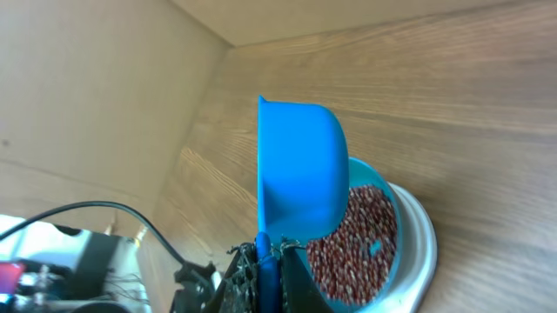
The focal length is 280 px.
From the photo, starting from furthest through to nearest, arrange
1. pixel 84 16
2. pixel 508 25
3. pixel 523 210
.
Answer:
pixel 84 16 > pixel 508 25 > pixel 523 210

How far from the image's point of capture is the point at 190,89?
98.5 cm

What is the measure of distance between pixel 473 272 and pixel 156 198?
0.98 meters

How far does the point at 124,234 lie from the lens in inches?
40.64

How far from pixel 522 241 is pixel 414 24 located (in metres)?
0.33

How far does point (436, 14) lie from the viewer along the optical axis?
0.41m

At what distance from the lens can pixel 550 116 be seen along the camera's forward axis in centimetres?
27.4

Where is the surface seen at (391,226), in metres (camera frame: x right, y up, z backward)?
(0.124, -0.077, -0.304)

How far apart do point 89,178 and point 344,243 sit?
34.99 inches

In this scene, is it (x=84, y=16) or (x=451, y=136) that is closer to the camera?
(x=451, y=136)

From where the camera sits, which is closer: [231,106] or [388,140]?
[388,140]

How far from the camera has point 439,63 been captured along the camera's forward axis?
38.0 centimetres

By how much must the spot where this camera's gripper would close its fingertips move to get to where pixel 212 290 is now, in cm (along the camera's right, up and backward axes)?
(-6.0, -9.4, -17.2)

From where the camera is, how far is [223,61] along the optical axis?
1000mm

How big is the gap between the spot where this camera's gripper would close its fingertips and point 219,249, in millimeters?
557

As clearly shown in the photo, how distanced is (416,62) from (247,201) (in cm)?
40.0

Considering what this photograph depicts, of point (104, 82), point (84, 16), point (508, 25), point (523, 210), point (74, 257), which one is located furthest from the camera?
point (74, 257)

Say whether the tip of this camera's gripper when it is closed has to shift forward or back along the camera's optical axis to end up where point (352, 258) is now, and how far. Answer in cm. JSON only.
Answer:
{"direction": "forward", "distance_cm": 22.2}

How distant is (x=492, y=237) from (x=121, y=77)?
0.96 meters

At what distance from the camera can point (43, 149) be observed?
81.2 centimetres

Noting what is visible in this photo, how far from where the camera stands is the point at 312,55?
1.997ft

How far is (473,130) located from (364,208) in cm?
15.2

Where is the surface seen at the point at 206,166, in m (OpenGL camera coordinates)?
(-0.197, -0.032, -0.800)

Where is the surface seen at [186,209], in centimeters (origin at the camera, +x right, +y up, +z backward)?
(-25.4, -15.6, -80.0)

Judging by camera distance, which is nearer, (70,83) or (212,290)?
(212,290)

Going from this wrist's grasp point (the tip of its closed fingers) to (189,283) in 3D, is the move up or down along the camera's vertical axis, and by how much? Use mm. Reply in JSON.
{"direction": "down", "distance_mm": 92}

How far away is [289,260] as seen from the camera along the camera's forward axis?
7.8 cm
